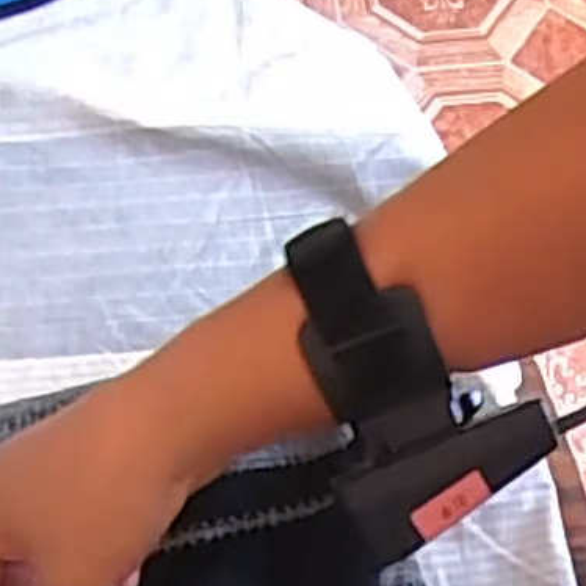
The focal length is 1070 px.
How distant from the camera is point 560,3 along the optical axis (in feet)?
5.129

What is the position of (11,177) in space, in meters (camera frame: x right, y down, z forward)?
(-0.131, -0.054, 0.499)

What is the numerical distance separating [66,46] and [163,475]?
286mm

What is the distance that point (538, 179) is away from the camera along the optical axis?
0.930ft

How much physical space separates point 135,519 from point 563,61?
1.366 metres

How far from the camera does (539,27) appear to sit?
5.040ft

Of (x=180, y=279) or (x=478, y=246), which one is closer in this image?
(x=478, y=246)

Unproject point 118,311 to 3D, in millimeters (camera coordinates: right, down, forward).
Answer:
(-76, 7, 470)

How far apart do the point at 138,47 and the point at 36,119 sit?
0.217 ft

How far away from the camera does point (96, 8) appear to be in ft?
1.795

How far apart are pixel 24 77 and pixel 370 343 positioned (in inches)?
11.28

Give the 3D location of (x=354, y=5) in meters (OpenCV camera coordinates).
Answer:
(0.092, -0.428, 1.559)

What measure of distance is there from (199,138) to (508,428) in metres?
0.235

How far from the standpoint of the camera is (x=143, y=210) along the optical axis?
1.609 ft

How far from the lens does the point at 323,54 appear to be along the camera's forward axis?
55.1 centimetres

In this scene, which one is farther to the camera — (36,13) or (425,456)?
(36,13)

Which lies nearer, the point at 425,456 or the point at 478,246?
the point at 478,246

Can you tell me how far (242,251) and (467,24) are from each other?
3.799ft

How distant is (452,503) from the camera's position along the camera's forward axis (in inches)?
12.86

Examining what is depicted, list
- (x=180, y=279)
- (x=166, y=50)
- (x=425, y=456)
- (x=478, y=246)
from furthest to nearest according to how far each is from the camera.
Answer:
1. (x=166, y=50)
2. (x=180, y=279)
3. (x=425, y=456)
4. (x=478, y=246)

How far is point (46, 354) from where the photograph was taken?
0.458m

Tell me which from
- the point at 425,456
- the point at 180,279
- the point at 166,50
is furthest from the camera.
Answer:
the point at 166,50

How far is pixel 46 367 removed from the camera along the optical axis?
45.5cm
